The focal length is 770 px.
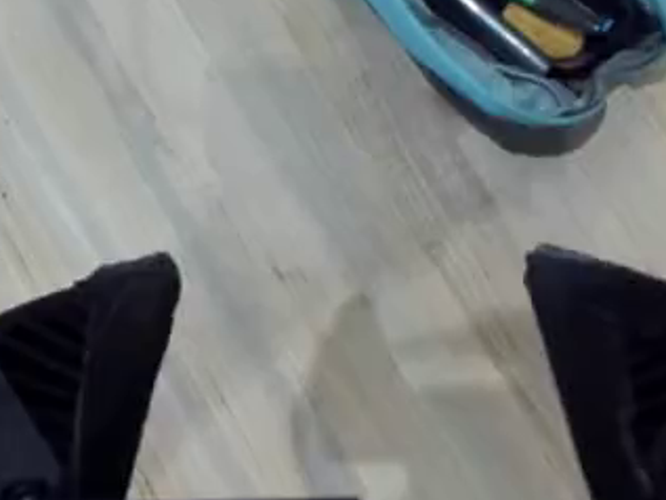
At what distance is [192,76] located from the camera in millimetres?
435

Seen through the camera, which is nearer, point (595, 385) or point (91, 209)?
point (595, 385)

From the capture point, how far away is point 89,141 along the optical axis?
1.465 ft

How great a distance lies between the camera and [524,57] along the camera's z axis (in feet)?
1.193

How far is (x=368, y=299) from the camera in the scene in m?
0.414

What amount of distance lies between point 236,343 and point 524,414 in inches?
6.22

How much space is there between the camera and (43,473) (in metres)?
0.114

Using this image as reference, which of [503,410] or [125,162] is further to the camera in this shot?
[125,162]

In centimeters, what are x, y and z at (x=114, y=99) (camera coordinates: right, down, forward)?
(-12.6, -8.7, 44.4)

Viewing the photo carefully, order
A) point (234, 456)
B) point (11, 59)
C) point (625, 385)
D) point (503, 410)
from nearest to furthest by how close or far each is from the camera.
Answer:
1. point (625, 385)
2. point (503, 410)
3. point (234, 456)
4. point (11, 59)

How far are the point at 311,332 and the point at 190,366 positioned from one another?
0.237 feet

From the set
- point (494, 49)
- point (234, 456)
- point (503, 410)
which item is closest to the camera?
point (494, 49)

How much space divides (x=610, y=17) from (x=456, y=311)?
164 millimetres

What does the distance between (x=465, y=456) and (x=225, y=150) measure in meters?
0.210

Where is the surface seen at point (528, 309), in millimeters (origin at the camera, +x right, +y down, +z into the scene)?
(101, 31, 398)

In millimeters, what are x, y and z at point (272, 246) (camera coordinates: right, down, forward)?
(-33, -2, 425)

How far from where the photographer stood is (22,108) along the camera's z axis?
45.5 cm

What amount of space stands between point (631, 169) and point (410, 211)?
0.115m

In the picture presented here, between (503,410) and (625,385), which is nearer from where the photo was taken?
(625,385)

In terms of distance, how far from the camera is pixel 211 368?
1.413ft

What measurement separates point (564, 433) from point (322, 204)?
17.3cm

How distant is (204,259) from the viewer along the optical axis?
1.418 feet

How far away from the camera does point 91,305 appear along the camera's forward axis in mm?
158
